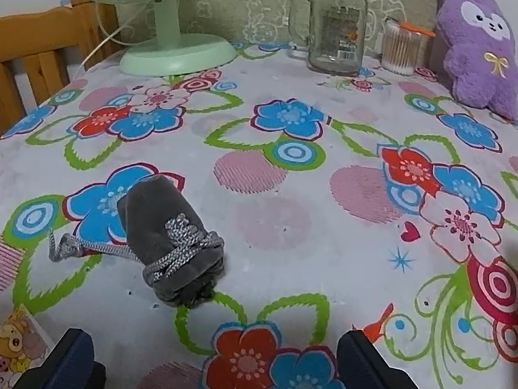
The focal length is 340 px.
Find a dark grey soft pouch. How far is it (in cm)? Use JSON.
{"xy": [150, 209], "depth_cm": 14.8}
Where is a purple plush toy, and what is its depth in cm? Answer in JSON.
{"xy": [482, 66], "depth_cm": 30.7}
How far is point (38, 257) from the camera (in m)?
0.199
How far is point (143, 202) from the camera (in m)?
0.149
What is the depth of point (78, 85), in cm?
42.0
